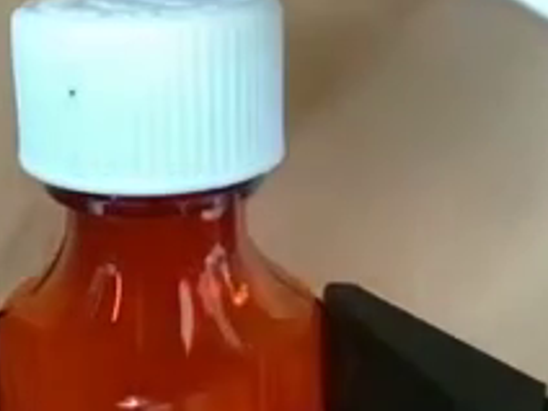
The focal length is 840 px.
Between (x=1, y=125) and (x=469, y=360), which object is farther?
(x=1, y=125)

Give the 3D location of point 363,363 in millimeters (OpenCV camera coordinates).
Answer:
(9, 17, 95)

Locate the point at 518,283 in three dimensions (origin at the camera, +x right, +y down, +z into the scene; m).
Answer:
(0.043, 0.014, 0.168)

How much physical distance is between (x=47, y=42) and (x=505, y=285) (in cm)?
11.0

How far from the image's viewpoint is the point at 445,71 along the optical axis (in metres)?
0.142

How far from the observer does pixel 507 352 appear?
17.6 cm

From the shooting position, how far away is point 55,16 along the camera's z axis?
0.084m

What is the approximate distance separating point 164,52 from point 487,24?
0.073 meters

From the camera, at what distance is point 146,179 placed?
86 millimetres

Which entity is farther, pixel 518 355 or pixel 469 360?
pixel 518 355

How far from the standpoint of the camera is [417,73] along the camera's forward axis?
0.141 meters

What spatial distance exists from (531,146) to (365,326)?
0.235ft

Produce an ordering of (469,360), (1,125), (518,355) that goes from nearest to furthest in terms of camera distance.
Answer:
1. (469,360)
2. (1,125)
3. (518,355)

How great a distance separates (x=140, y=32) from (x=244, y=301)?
32 mm

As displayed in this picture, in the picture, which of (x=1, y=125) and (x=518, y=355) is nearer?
(x=1, y=125)

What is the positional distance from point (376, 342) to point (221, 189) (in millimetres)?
23

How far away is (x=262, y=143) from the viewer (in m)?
0.093

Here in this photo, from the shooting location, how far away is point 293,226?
0.486 ft

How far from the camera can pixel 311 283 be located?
154 millimetres

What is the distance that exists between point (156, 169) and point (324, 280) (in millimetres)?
73

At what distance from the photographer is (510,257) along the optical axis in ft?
0.540

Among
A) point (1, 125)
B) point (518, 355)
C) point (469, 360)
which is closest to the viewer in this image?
point (469, 360)

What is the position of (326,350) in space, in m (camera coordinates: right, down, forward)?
(0.006, 0.017, 0.105)
